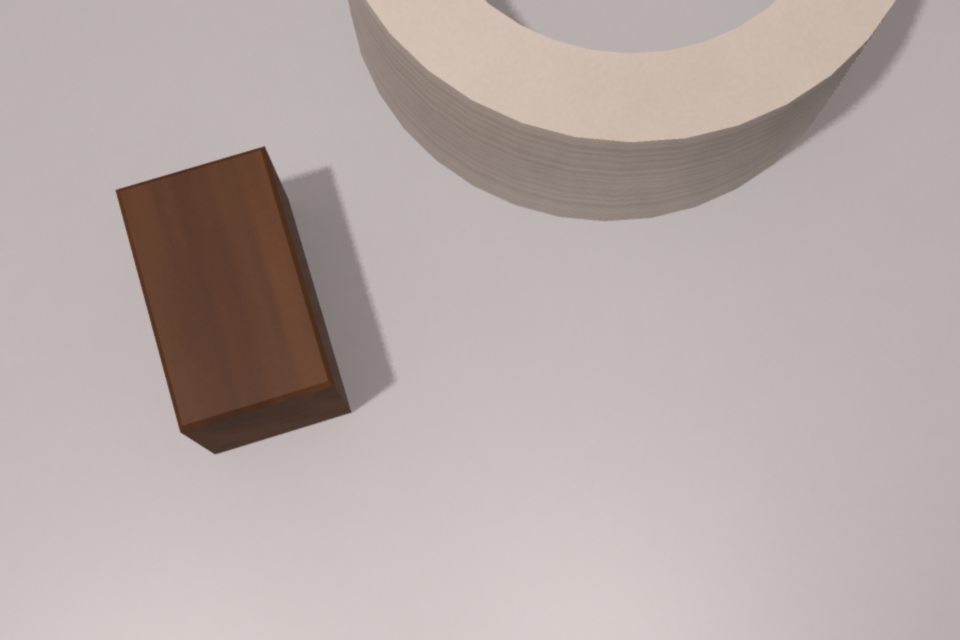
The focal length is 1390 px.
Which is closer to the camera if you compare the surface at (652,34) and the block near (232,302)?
the block near (232,302)

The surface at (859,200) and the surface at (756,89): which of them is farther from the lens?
the surface at (859,200)

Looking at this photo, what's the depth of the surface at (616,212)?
about 278 mm

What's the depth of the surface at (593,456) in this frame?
about 274 mm

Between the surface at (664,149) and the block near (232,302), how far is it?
about 80 mm

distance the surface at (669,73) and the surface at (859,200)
about 66 mm

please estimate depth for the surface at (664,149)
about 242 mm

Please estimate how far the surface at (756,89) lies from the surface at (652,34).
about 58 mm

